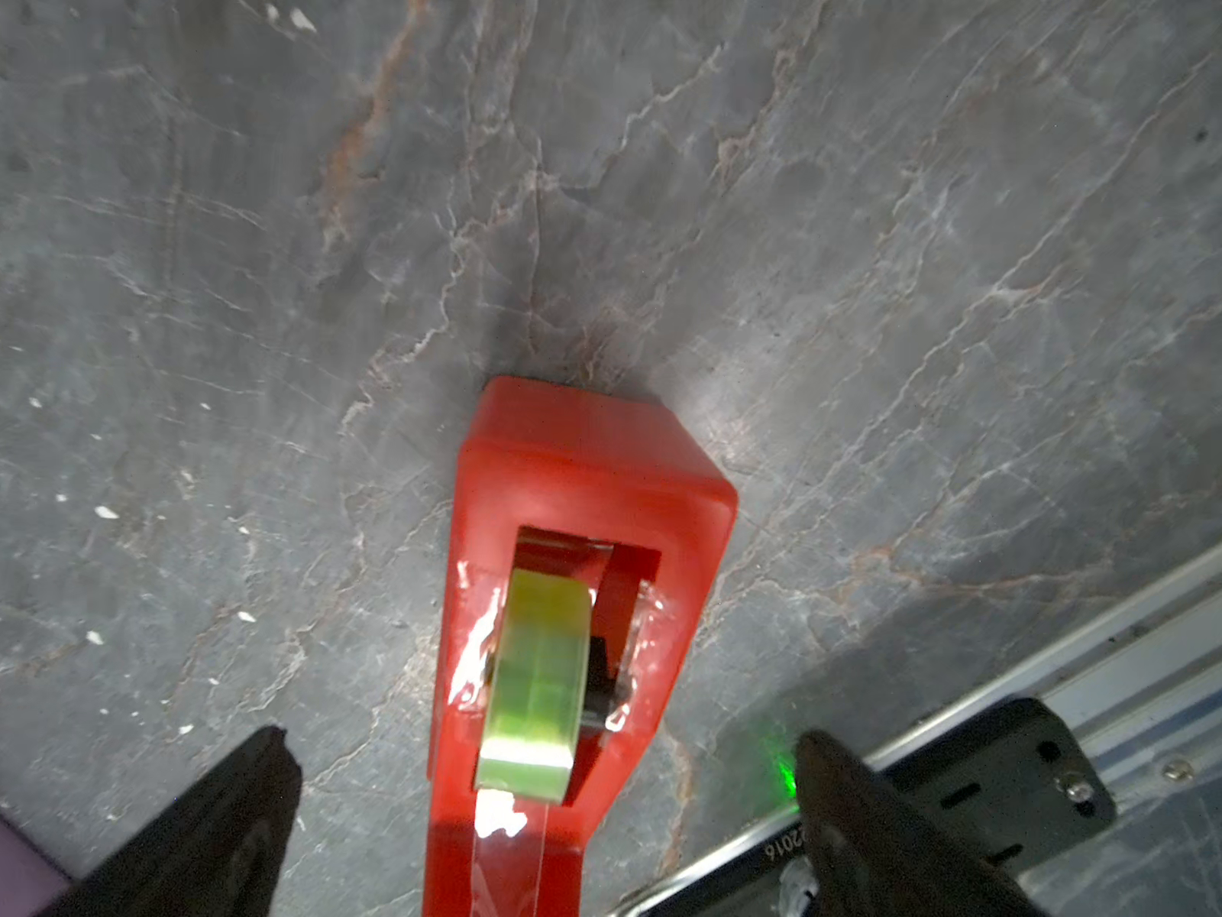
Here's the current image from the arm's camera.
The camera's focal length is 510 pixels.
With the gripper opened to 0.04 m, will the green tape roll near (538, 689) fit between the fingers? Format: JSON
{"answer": true}
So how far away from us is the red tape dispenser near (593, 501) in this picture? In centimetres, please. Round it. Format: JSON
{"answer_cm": 10}
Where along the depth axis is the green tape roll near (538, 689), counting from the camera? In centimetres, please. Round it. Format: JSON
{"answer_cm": 11}
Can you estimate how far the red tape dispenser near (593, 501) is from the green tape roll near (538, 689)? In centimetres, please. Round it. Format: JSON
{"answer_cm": 4}
